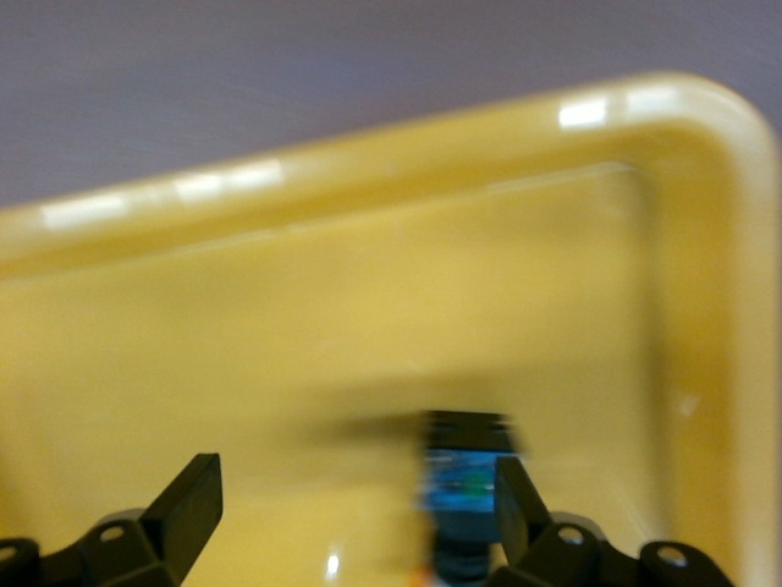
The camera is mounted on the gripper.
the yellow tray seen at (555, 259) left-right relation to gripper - Right.
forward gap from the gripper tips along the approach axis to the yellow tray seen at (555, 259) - 0.023 metres.
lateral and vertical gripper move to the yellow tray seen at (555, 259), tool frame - Right: 0.072 metres, up: 0.071 metres.
